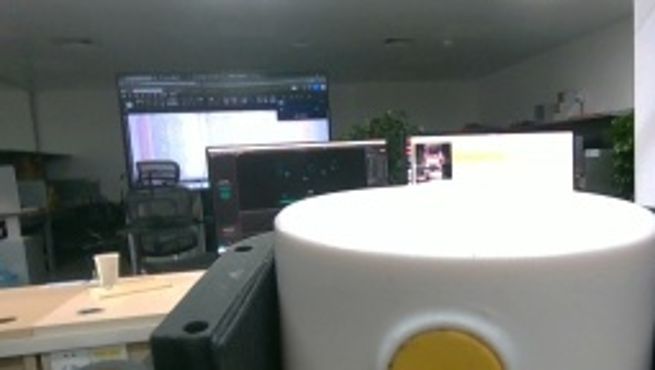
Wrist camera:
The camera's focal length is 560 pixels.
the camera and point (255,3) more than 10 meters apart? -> No
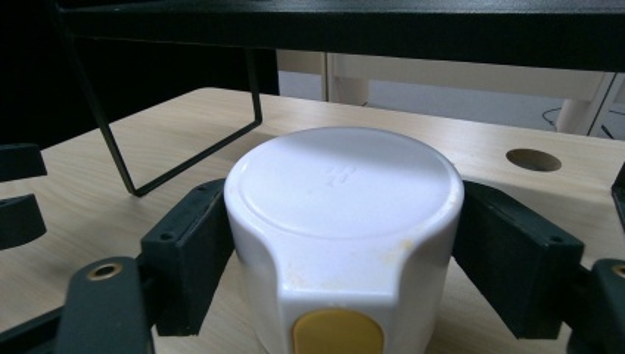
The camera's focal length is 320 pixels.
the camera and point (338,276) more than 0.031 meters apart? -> Yes
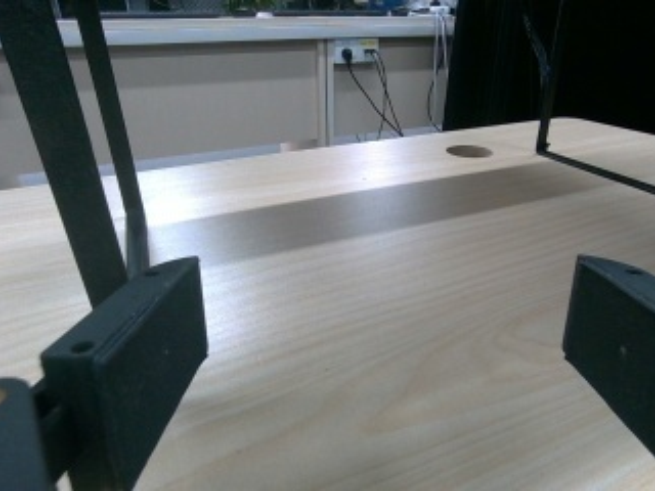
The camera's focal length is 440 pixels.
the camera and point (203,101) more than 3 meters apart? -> No
